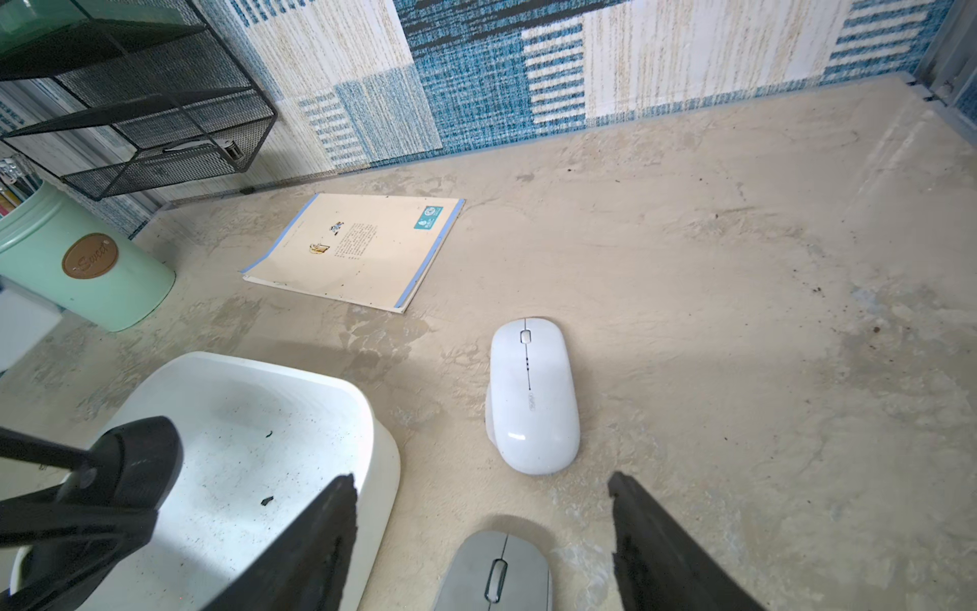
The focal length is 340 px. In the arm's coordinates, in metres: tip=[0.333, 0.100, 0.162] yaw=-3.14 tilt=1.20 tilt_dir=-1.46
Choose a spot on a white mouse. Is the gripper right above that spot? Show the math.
White mouse: pixel (530, 399)
Where the gripper would land: (544, 563)
Gap right in the picture ≈ 0.001 m
Gap up in the picture ≈ 0.083 m
Picture right, in the arm's axes = (cos(yaw), sin(yaw)) = (cos(-3.14), sin(-3.14)) = (-1.000, -0.002)
Picture up, in the arm's axes = (-sin(yaw), cos(yaw)) = (0.002, -1.000)
Move = gap right × picture right + gap up × picture up = 0.001 × (-1.000, -0.002) + 0.083 × (0.002, -1.000) = (-0.001, -0.083) m
New position = tip + move = (0.333, 0.100) + (-0.001, -0.083) = (0.332, 0.017) m
Length of the move = √((-0.001)² + (-0.083)²) = 0.083 m
Lined up (within 0.02 m)? 0.083 ≥ 0.02, so no
